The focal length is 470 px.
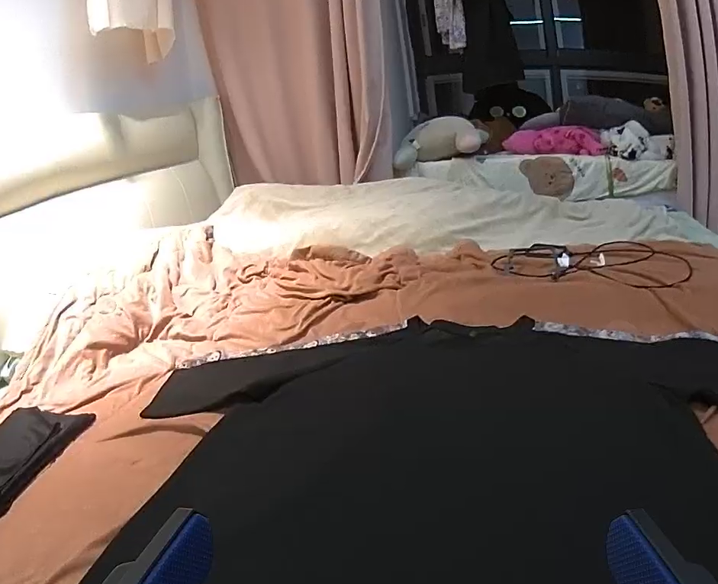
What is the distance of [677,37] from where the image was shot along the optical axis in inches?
54.22

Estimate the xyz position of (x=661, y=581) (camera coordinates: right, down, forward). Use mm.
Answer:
(59, 54, 69)

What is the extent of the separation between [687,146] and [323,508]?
5.989 ft

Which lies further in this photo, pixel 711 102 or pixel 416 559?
pixel 711 102

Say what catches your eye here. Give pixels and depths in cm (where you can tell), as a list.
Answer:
- black T-shirt (454, 489): 32.4 cm
- rust-orange blanket (125, 474)
- tangled black cable (576, 264)

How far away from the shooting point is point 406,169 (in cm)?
187.3

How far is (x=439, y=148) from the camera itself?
1.875m

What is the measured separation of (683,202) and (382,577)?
5.940 feet

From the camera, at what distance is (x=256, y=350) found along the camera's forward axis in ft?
2.559

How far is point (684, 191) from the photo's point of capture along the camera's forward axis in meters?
1.504

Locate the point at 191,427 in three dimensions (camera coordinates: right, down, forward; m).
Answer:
(-0.194, 0.147, 0.522)

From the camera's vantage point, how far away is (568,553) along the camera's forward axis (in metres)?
0.247

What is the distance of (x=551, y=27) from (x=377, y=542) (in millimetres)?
2823

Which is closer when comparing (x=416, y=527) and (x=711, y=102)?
(x=416, y=527)

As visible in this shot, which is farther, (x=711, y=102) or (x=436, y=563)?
(x=711, y=102)

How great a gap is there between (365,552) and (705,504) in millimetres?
250

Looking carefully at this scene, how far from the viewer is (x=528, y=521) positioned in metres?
0.281

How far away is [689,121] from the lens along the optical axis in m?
1.441
